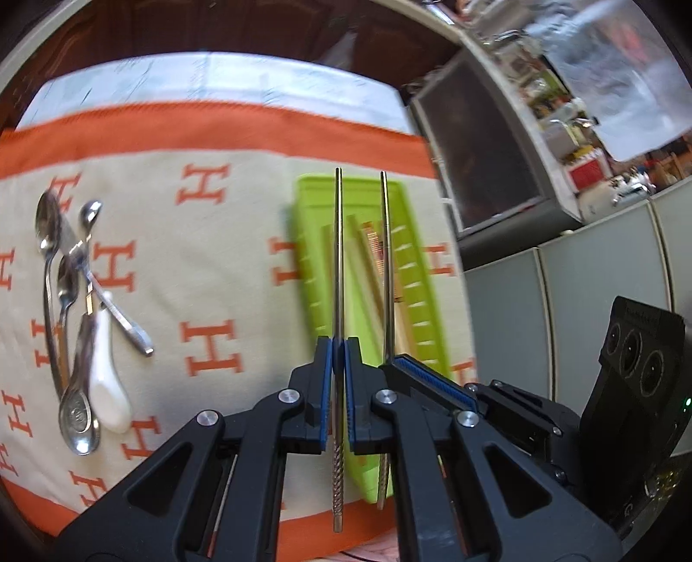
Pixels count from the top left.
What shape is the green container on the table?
It is a long rectangle.
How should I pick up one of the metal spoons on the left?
Grip it by the handle.
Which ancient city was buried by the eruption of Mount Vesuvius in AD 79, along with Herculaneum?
It was the Roman city of Pompeii.
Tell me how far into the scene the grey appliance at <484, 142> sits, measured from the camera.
Approx. 59.7 cm
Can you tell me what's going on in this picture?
A black gripper is over a table with a patterned cloth, with a thin metal stick between its jaws, a green tray beneath it and a pile of cutlery to the left.
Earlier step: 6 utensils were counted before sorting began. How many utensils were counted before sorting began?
6 utensils
